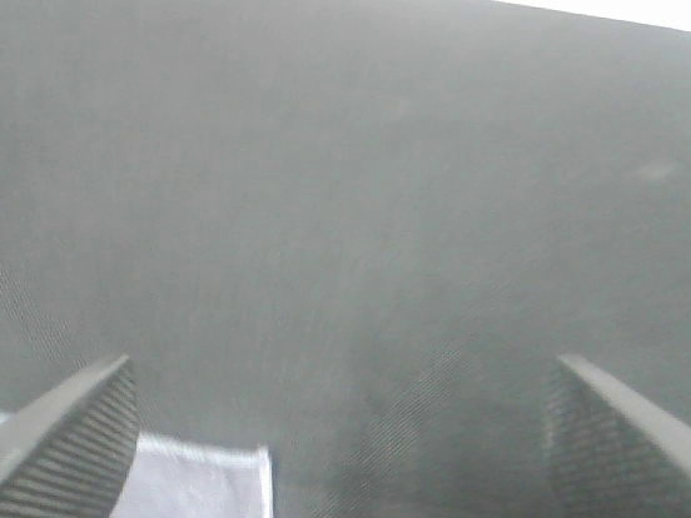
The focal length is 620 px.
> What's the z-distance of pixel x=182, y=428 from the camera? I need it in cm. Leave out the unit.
35.0
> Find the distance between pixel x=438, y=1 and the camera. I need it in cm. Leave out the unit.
66.2
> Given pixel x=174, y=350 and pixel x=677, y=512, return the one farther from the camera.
pixel x=174, y=350
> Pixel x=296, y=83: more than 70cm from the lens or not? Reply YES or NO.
NO.
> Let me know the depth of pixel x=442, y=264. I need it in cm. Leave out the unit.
44.4
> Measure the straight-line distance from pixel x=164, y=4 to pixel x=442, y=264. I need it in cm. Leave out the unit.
38.1
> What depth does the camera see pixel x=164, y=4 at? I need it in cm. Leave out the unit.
59.9
